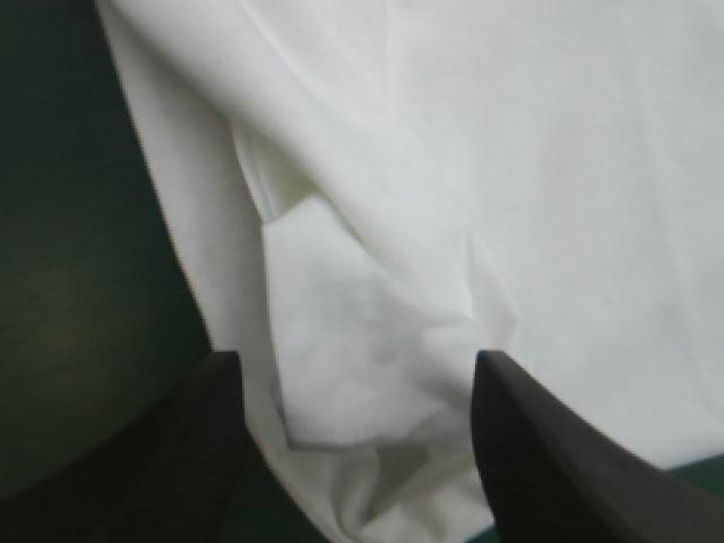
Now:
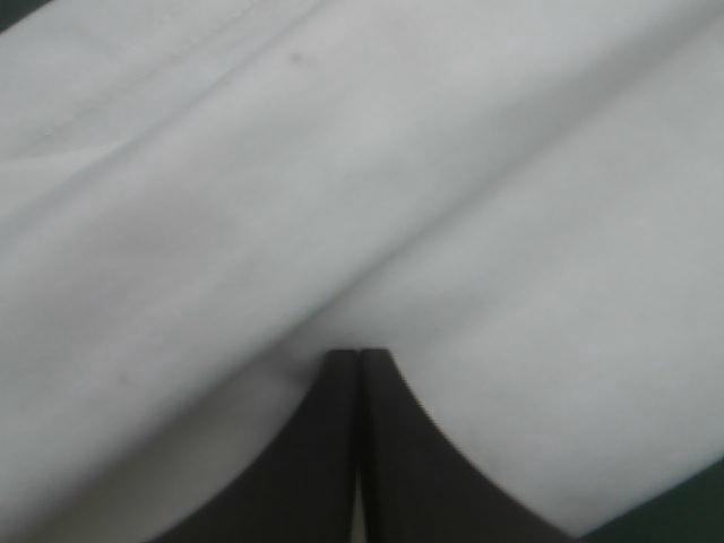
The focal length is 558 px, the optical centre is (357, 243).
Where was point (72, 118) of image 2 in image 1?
out of view
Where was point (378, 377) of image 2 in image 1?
on the gripper
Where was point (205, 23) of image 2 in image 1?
out of view
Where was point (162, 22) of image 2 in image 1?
out of view
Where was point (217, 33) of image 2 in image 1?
out of view
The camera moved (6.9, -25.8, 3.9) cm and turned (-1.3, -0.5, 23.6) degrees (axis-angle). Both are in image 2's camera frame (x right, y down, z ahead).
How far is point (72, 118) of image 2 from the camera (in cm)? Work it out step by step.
In image 1: out of view, so can't triangulate
Estimated depth ~ 11.6 cm
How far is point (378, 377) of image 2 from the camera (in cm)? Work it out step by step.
In image 1: it moves with the camera, so can't triangulate
Estimated depth ~ 10.2 cm
